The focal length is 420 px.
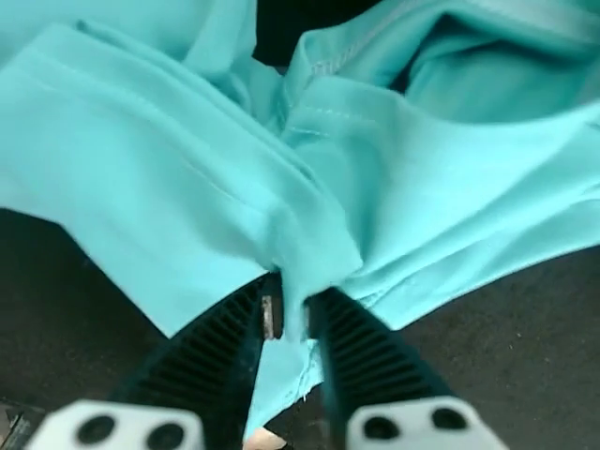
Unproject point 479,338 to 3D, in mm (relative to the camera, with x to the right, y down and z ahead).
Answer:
(90, 58, 208)

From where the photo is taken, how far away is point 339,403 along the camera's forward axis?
0.271 feet

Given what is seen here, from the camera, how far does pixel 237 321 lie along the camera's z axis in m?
0.110

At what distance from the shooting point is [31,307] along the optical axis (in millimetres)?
221

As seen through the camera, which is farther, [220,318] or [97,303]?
[97,303]

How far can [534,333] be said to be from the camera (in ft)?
0.668

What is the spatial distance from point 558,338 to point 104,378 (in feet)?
0.789

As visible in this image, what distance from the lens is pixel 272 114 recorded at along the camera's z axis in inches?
5.74

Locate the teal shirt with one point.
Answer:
(170, 187)

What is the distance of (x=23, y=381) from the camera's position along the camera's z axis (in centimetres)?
25.0

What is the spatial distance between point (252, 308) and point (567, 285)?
15.0cm

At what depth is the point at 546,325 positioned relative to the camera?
0.201 m

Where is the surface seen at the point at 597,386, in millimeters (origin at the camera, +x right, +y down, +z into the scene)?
(156, 86, 218)

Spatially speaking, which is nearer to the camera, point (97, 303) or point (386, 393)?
point (386, 393)

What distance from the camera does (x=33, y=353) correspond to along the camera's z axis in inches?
9.38

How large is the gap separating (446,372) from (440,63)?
0.521 feet

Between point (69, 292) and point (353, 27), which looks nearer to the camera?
point (353, 27)

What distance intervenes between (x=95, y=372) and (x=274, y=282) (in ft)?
0.553
